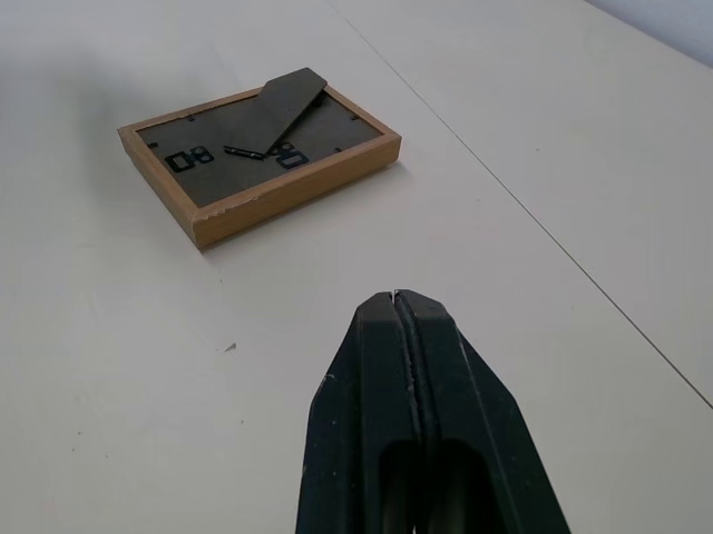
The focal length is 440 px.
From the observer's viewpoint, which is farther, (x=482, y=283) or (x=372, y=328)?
(x=482, y=283)

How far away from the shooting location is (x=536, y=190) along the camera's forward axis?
289mm

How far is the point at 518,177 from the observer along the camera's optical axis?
297 millimetres

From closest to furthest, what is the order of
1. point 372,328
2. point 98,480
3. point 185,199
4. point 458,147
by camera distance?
1. point 372,328
2. point 98,480
3. point 185,199
4. point 458,147

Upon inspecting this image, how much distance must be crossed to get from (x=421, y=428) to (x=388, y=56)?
0.399 meters

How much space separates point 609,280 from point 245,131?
0.228 m

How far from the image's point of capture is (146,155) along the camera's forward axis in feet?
0.812

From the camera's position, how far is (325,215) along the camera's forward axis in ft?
0.843

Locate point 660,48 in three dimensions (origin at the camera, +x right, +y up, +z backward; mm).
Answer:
(335, 235, -470)

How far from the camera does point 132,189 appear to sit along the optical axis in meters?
0.260

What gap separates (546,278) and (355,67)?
24.7 cm

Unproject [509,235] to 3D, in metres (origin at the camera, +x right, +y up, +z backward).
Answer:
(0.095, 0.018, -0.260)

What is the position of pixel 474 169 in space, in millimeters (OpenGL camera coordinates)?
(84, 66, -298)

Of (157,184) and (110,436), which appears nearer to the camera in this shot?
(110,436)

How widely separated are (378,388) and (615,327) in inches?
8.15

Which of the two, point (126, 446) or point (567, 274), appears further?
point (567, 274)

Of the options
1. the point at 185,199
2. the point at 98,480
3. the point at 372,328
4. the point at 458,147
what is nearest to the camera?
the point at 372,328

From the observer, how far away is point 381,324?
0.247ft

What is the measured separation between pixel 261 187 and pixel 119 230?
8.1 centimetres

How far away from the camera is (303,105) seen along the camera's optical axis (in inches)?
11.10

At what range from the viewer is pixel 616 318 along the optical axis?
22.7 centimetres

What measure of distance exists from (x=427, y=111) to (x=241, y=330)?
23.2 centimetres

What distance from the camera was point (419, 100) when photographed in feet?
1.149
